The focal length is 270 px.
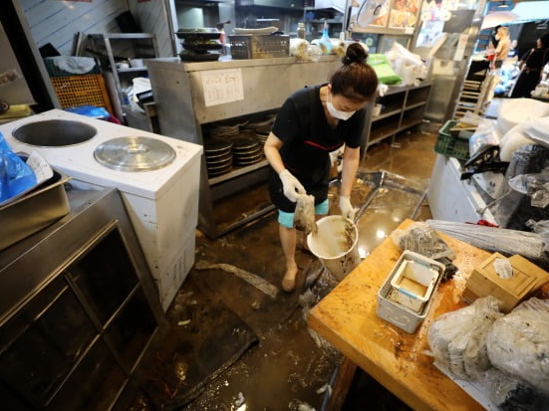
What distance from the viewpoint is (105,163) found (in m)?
1.26

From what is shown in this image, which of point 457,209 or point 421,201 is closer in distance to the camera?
point 457,209

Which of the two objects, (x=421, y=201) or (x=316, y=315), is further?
(x=421, y=201)

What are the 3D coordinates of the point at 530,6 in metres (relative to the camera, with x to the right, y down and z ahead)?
(5.98, -4.65, 6.08)

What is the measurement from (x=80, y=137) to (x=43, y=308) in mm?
1022

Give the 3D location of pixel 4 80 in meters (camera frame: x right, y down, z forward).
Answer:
(-1.58, -0.74, 1.67)

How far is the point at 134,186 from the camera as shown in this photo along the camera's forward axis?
118 cm

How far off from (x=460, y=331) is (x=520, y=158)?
1.30 m

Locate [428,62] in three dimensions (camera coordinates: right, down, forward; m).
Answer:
(2.55, -2.36, 4.37)

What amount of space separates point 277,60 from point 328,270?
167 centimetres

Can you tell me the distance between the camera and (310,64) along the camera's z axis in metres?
2.46

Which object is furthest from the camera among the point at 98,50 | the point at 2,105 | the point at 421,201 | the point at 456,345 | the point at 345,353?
the point at 98,50

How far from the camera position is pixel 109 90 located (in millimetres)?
3765

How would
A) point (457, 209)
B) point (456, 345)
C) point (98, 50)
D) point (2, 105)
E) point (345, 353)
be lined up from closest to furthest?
point (456, 345)
point (345, 353)
point (2, 105)
point (457, 209)
point (98, 50)

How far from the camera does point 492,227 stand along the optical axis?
50.7 inches

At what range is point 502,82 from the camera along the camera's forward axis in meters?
7.18

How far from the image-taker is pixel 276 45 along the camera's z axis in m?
2.13

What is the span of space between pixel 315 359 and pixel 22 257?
4.59ft

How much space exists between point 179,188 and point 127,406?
42.3 inches

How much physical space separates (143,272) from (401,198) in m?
2.64

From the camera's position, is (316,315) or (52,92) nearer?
(316,315)

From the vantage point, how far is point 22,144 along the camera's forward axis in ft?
4.33

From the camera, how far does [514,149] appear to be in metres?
1.50
